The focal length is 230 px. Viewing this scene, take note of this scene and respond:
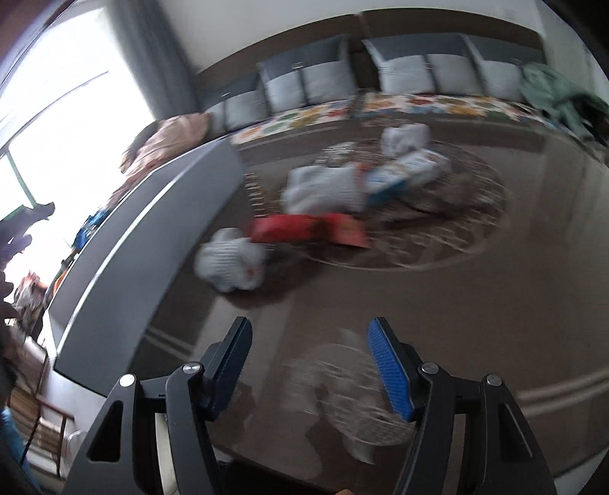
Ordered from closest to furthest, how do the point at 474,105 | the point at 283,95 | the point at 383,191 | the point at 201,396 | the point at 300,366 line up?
1. the point at 201,396
2. the point at 300,366
3. the point at 383,191
4. the point at 474,105
5. the point at 283,95

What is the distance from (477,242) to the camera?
0.19m

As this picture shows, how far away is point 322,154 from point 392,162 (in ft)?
0.59

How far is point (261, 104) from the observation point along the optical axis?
122.0cm

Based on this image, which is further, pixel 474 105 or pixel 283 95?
pixel 283 95

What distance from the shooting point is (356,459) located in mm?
111

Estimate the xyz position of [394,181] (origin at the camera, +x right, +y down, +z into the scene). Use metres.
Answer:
(0.105, -0.097, 0.257)

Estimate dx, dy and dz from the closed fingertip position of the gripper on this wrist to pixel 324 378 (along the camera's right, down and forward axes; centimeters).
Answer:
(1.1, 5.1, 3.1)

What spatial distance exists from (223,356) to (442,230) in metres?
0.23

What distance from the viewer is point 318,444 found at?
0.13 m

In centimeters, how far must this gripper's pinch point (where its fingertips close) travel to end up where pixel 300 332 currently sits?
6.8

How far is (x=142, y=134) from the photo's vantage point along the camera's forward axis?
118.9cm

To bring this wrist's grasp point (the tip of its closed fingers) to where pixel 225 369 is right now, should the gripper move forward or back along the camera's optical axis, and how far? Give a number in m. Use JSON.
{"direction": "back", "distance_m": 0.050}

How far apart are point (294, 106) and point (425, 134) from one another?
1.15 metres

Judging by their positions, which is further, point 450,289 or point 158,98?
point 158,98

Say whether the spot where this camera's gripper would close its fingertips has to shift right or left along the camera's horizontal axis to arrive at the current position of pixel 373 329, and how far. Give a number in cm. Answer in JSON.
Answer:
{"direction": "right", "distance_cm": 3.2}

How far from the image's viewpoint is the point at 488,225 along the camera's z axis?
0.646 ft

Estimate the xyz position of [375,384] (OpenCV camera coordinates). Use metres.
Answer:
(0.048, 0.087, 0.145)

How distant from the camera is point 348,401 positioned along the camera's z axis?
14.3 centimetres

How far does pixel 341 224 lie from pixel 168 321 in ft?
0.78

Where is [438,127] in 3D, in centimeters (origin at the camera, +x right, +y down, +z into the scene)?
(28.0, -28.7, 38.6)

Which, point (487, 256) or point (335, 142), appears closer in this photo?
point (487, 256)

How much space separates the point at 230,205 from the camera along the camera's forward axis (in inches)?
15.68

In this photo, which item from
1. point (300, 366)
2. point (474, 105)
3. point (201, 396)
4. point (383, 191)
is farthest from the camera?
point (474, 105)

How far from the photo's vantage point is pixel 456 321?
0.501 feet

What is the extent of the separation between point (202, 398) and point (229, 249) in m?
0.17

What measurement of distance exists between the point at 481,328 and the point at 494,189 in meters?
0.20
